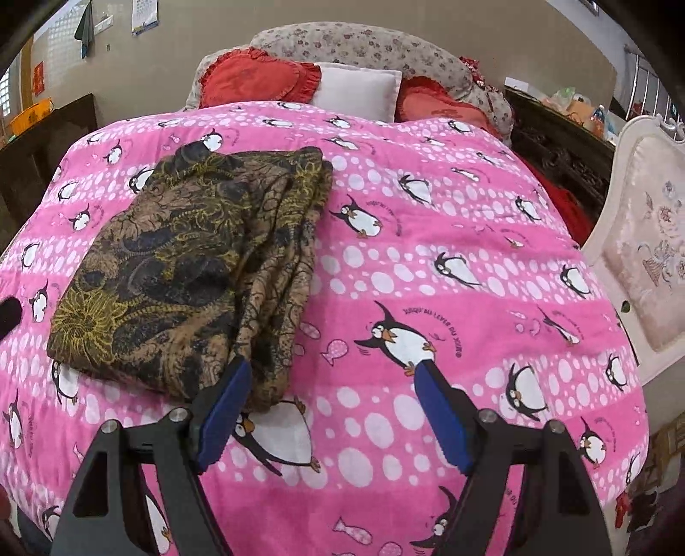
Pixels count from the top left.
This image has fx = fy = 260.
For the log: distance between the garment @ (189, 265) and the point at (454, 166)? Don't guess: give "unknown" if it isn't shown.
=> ~402 millimeters.
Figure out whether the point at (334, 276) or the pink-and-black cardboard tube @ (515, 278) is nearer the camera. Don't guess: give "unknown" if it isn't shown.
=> unknown
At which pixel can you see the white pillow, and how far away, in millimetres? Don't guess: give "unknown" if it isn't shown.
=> (355, 92), 657 millimeters
